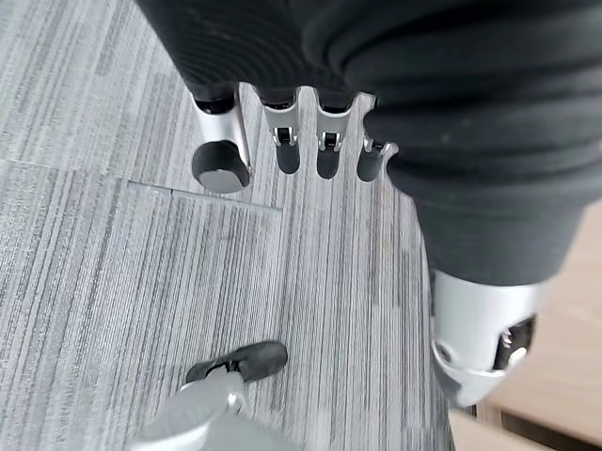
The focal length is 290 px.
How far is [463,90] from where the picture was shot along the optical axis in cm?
4.9

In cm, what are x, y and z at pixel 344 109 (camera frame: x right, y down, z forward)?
(1.8, -6.6, 14.7)

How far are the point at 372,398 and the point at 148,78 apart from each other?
83.6 centimetres

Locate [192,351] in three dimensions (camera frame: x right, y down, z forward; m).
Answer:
(-0.216, 0.205, 0.554)

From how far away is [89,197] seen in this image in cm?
55.5

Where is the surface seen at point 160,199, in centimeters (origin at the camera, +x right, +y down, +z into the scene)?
(-29.3, -8.4, 59.0)

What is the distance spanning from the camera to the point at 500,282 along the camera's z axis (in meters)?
0.064

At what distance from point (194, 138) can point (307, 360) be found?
0.525 meters

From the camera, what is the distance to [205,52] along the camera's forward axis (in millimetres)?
74

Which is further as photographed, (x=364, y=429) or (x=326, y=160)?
(x=364, y=429)

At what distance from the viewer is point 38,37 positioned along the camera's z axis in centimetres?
58.6

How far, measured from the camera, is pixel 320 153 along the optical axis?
0.181 metres

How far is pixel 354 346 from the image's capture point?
2.133ft

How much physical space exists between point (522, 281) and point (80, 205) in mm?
676

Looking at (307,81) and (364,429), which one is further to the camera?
(364,429)

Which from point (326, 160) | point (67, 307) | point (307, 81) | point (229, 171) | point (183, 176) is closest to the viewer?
point (307, 81)

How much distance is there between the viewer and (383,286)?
70.0cm

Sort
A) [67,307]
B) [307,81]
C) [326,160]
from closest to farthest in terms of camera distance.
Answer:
[307,81]
[326,160]
[67,307]

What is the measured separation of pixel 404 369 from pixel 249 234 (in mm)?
462

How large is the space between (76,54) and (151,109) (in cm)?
18.0

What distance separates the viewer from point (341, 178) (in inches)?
28.49

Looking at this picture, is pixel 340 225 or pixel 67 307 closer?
pixel 67 307

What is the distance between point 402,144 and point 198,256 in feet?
1.908
